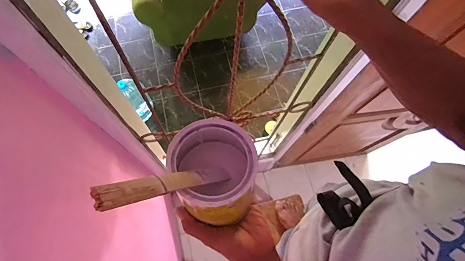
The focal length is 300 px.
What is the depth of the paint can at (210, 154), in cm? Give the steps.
Endpoints: (213, 117), (213, 225)
Physical size ~ 14.1 cm
Apparent size = 225 - 117 = 108 px
Distance from the camera = focal length * physical size / apparent size = 300 * 14.1 / 108 = 39.2 cm
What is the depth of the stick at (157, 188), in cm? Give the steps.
Endpoints: (93, 200), (227, 174)
Physical size ~ 14.7 cm
Apparent size = sqrt((227 - 93)**2 + (200 - 174)**2) = 136 px
Distance from the camera = focal length * physical size / apparent size = 300 * 14.7 / 136 = 32.4 cm
